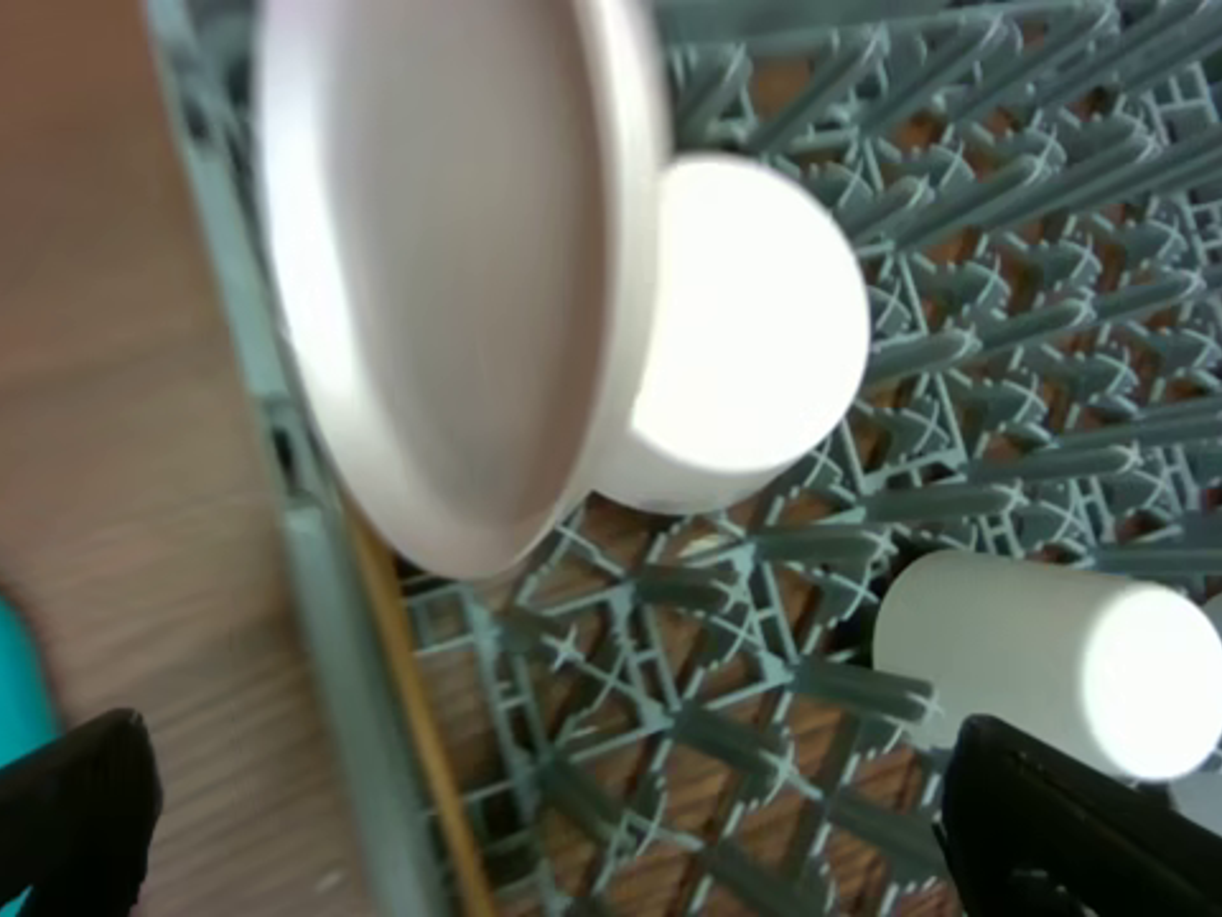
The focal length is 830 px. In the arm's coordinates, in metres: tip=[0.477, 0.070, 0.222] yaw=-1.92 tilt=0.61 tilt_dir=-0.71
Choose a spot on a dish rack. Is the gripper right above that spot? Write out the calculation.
Dish rack: pixel (1090, 429)
Going straight down, the gripper lands at: (409, 631)
Gap right in the image ~ 0.298 m
Gap up in the image ~ 0.086 m
Image right, in the arm's axes = (cos(yaw), sin(yaw)) = (cos(-1.92), sin(-1.92)) = (-0.342, -0.940)
Image up, in the arm's axes = (-sin(yaw), cos(yaw)) = (0.940, -0.342)
Move = gap right * image right + gap up * image up = 0.298 * (-0.342, -0.940) + 0.086 * (0.940, -0.342) = (-0.021, -0.310) m
New position = tip + move = (0.477, 0.070) + (-0.021, -0.310) = (0.456, -0.240) m
Distance to move = sqrt((-0.021)**2 + (-0.310)**2) = 0.311 m
Lined up (within 0.02 m)? 0.311 >= 0.02, so no
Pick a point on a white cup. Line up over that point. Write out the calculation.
White cup: pixel (1067, 650)
Going straight down, the gripper lands at: (409, 631)
Gap right in the image ~ 0.184 m
Gap up in the image ~ -0.001 m
Image right, in the arm's axes = (cos(yaw), sin(yaw)) = (cos(-1.92), sin(-1.92)) = (-0.342, -0.940)
Image up, in the arm's axes = (-sin(yaw), cos(yaw)) = (0.940, -0.342)
Move = gap right * image right + gap up * image up = 0.184 * (-0.342, -0.940) + (-0.001) * (0.940, -0.342) = (-0.064, -0.173) m
New position = tip + move = (0.477, 0.070) + (-0.064, -0.173) = (0.413, -0.103) m
Distance to move = sqrt((-0.064)**2 + (-0.173)**2) = 0.184 m
Lined up to begin with (within 0.02 m)? 0.184 >= 0.02, so no
